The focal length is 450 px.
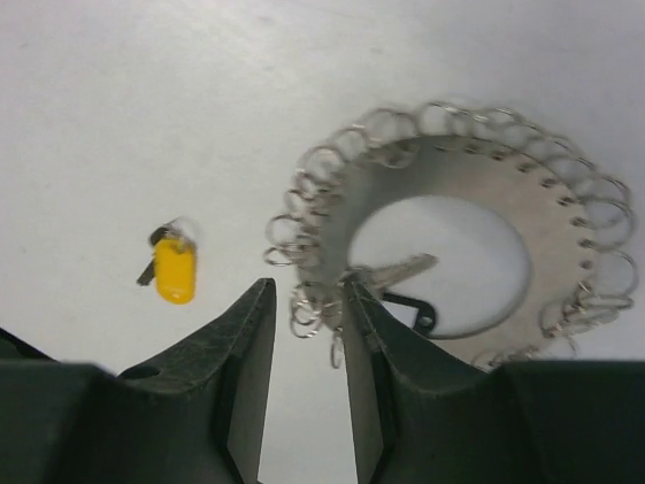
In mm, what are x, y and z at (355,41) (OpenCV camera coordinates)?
(13, -77, 172)

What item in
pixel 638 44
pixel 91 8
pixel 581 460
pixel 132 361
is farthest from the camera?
pixel 132 361

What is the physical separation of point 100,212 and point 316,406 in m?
0.18

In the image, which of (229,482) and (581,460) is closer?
(581,460)

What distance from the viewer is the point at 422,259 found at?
0.22 m

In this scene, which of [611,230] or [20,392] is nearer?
[20,392]

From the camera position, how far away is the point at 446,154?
7.36 inches

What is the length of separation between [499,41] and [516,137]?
38 mm

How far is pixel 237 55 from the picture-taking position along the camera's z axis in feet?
0.60

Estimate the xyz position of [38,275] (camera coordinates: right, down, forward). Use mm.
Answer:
(-182, 21, 285)

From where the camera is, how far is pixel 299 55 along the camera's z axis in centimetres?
17.9

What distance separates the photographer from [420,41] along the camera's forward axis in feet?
0.55

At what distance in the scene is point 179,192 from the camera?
227 millimetres

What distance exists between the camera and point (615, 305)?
212 mm

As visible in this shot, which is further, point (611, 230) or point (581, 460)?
point (611, 230)

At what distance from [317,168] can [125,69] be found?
0.313ft

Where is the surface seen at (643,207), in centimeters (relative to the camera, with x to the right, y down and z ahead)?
(13.1, -1.4, 18.5)

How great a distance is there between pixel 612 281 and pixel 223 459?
201 mm

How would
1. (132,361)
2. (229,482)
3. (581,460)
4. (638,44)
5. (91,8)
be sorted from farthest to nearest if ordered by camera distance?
(132,361) > (91,8) > (638,44) > (229,482) > (581,460)

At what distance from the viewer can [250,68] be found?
185mm

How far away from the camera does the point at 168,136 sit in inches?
8.29

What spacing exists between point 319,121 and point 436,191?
0.06 m

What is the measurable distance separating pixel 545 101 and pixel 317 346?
175mm
